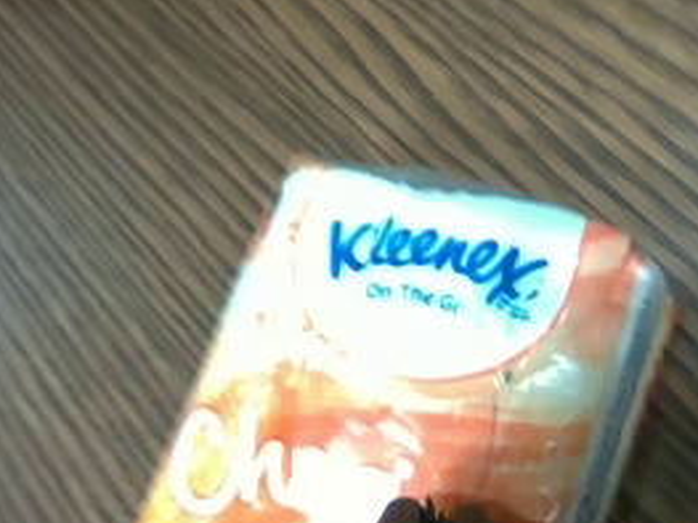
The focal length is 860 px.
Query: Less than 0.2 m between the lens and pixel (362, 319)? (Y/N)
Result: Y.
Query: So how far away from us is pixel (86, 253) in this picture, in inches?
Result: About 6.6 in.
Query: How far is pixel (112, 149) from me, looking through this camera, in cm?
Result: I'd say 17.1 cm.
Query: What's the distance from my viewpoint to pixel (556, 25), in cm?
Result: The depth is 13.7 cm.
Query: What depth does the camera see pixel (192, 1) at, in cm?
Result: The depth is 17.2 cm.
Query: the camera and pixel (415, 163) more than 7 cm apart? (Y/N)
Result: Y.
